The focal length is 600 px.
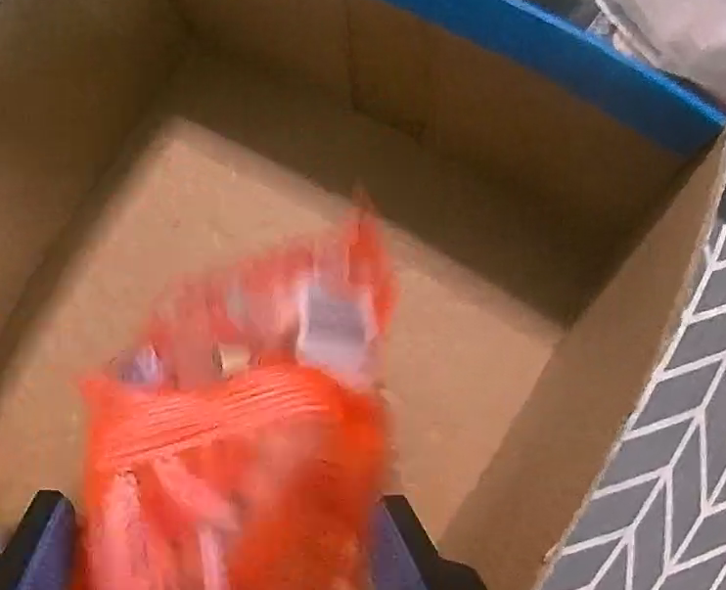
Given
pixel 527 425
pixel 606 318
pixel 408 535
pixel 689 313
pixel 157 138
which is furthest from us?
pixel 157 138

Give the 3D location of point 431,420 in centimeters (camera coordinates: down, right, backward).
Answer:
(4.7, 2.8, -23.0)

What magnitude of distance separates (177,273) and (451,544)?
0.515 ft

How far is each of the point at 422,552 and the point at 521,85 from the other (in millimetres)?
138

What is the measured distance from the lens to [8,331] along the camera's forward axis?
9.76 inches

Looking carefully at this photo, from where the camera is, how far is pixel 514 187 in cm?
23.8

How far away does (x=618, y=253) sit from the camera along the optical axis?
0.206 meters

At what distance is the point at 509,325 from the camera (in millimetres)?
236

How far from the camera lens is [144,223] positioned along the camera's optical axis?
25.7 cm

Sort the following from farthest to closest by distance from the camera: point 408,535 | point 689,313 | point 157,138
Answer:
point 157,138
point 689,313
point 408,535

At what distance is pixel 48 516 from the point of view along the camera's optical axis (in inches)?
3.70

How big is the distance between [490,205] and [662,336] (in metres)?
0.131

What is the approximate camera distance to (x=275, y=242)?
251mm

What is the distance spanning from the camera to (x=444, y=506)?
0.222 meters

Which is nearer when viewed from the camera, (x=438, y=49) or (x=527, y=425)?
(x=438, y=49)

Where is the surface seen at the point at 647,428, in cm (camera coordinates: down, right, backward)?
(5.0, 12.0, -22.7)

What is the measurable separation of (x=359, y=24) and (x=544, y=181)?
3.42 inches

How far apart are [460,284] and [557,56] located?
0.354 feet

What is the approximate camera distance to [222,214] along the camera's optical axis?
0.837ft

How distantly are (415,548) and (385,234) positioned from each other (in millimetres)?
164

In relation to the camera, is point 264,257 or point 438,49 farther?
point 264,257

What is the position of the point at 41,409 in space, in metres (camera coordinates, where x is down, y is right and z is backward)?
(0.051, -0.143, -0.240)
